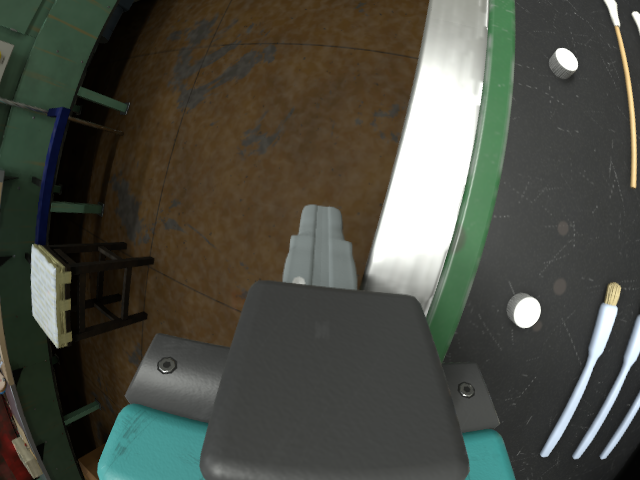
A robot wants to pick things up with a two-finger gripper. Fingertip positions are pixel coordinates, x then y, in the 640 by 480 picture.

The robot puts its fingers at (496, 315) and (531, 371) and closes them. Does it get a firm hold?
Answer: No

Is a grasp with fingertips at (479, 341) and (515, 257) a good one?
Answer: No

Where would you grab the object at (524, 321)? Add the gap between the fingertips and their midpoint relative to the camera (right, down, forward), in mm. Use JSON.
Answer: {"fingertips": [[504, 333], [536, 281]], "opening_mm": 44, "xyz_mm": [144, 49, 173]}

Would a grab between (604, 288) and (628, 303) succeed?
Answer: No

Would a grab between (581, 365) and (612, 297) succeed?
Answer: No

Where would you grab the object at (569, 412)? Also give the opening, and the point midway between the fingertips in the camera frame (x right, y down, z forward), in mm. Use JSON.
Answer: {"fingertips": [[568, 376], [593, 378]], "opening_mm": 31, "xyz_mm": [216, 114, 156]}

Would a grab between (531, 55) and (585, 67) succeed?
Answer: Yes

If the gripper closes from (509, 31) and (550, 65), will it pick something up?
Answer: No

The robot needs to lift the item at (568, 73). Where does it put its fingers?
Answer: [[541, 48], [579, 85]]

